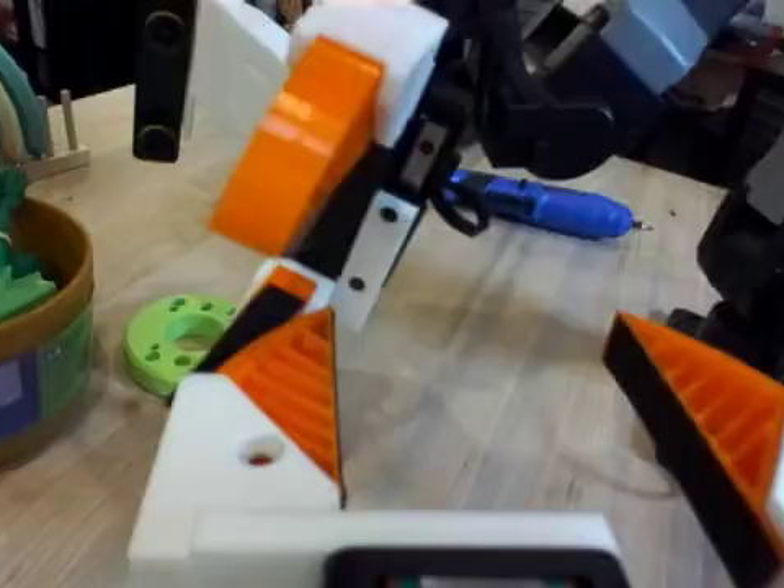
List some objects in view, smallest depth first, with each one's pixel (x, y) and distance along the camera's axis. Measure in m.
1. green plastic disc: [167, 338]; 0.388 m
2. blue screwdriver: [590, 216]; 0.609 m

